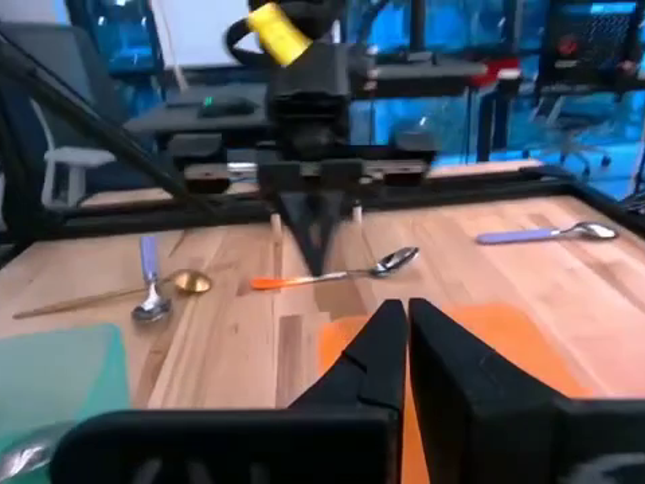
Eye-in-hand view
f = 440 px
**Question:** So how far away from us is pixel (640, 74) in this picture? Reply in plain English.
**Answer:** 201.3 centimetres.

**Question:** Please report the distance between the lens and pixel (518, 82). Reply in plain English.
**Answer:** It's 212.7 centimetres away.

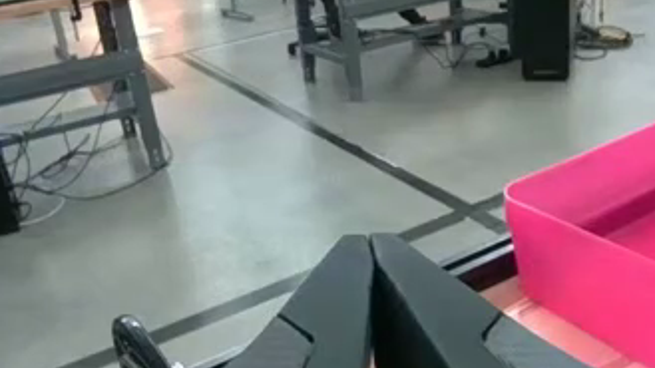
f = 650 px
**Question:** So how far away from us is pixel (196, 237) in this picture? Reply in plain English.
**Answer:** 237.1 centimetres.

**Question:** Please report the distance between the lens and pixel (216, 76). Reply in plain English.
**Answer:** It's 435.1 centimetres away.

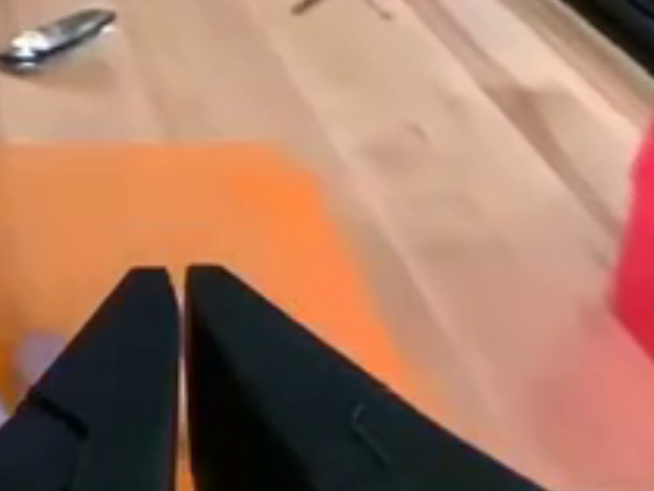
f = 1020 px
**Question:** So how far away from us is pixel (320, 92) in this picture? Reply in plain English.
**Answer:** 46.5 centimetres.

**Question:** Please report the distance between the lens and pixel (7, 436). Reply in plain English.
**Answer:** It's 6.6 centimetres away.

